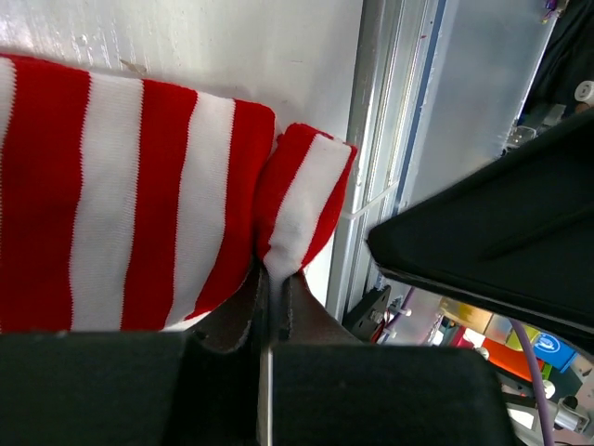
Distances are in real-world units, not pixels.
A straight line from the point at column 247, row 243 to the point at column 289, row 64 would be 0.068 meters long.
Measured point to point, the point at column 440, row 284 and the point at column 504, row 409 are 0.094 meters apart.
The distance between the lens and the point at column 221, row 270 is 0.126 meters.
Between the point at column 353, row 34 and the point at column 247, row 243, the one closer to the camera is the point at column 247, row 243.
